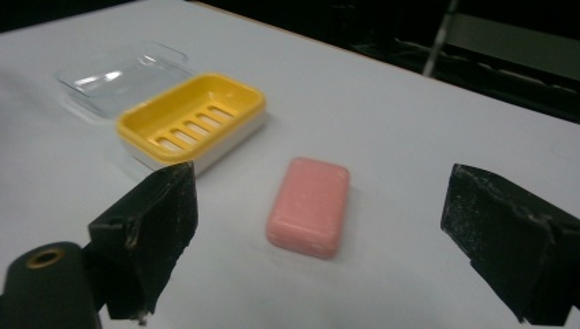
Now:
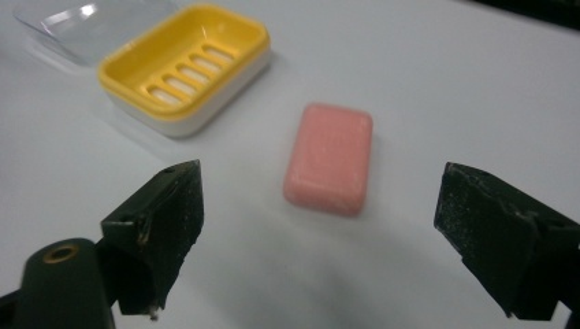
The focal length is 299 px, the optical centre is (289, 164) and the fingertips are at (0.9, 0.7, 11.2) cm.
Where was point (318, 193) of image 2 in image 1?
[296, 233]
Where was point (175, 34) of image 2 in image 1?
[186, 96]
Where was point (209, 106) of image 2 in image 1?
[208, 155]
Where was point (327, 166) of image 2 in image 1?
[305, 210]
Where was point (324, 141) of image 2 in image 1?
[305, 189]
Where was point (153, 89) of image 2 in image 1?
[161, 140]
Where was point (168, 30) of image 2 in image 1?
[181, 93]
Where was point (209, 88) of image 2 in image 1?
[210, 139]
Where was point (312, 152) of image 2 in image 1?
[293, 198]
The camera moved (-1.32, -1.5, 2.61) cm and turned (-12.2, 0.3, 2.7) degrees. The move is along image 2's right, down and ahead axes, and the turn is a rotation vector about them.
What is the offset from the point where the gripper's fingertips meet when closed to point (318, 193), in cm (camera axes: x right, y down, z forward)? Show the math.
Match in image 1: (296, 233)
Lens distortion: small
Corrected for the turn = (296, 233) rotated by (12.2, -0.3, -2.7) degrees = (296, 168)
Shift in y = 168 - 193 = -25 px
Pixels from centre = 168 - 164 = 4 px
Depth = (focal length * move down - pixels from centre * move ahead) / shift = (299 * (-1.5) - 4 * 2.61) / (-25) = (-448.5 - 10.44) / (-25) = -458.94 / (-25) = 18.4 cm
Right of the camera = (x - centre x) * depth / focal length = (318 - 289) * 18.4 / 299 = 1.8 cm
Down from the camera = (y - centre y) * depth / focal length = (193 - 164) * 18.4 / 299 = 1.8 cm
From the fingertips = (right, down, depth) - fingertips = (1.8, 1.8, 18.4) - (0.9, 0.7, 11.2) = (0.9, 1.1, 7.2) cm
Is that point where the fingertips would close? no
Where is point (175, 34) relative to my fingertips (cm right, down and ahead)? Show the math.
Match in image 1: (186, 96)
Lens distortion: small
Corrected for the turn = (186, 96) rotated by (12.2, -0.3, -2.7) degrees = (172, 30)
Shift in y = 30 - 34 = -4 px, too small to triangulate
Depth: about 27.4 cm
Right of the camera = (x - centre x) * depth / focal length = (175 - 289) * 27.4 / 299 = -10.4 cm
Down from the camera = (y - centre y) * depth / focal length = (34 - 164) * 27.4 / 299 = -11.9 cm
From the fingertips = (right, down, depth) - fingertips = (-10.4, -11.9, 27.4) - (0.9, 0.7, 11.2) = (-11.3, -12.6, 16.2) cm
Is that point where the fingertips would close? no
